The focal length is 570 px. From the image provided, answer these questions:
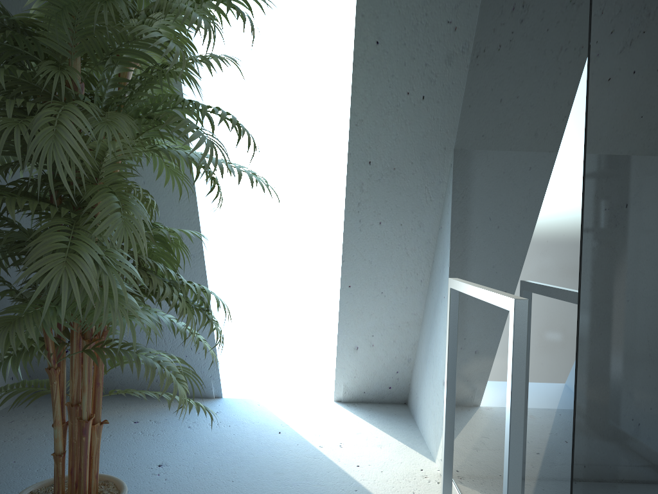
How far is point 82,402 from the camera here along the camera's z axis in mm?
1496

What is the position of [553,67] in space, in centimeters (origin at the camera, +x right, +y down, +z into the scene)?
(53, -42, 133)

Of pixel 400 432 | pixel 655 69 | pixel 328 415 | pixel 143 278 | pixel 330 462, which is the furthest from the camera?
pixel 328 415

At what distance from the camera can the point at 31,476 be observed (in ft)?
7.33

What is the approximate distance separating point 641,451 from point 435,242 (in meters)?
1.23

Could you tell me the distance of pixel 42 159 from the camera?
1.04 meters

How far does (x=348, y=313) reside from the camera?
2966 millimetres

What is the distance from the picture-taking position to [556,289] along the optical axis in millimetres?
1273

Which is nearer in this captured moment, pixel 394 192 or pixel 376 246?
pixel 394 192

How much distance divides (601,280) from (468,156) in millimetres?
833

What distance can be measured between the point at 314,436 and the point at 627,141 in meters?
1.94

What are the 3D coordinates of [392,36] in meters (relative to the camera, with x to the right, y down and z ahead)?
(0.24, -0.78, 2.10)

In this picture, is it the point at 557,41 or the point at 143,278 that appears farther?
the point at 143,278

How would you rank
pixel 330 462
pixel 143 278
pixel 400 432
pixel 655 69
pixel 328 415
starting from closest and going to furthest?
pixel 143 278 → pixel 655 69 → pixel 330 462 → pixel 400 432 → pixel 328 415

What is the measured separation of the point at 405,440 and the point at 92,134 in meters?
2.17

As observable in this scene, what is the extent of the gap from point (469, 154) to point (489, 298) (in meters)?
0.90

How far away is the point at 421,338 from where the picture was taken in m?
3.00

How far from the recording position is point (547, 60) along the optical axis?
138cm

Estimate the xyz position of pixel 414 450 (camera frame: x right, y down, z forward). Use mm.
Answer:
(397, 948, 2656)

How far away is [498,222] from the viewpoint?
172 centimetres

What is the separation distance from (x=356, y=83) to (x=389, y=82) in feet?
0.42

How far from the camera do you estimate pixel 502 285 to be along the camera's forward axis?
166 cm

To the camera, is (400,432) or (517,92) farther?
(400,432)
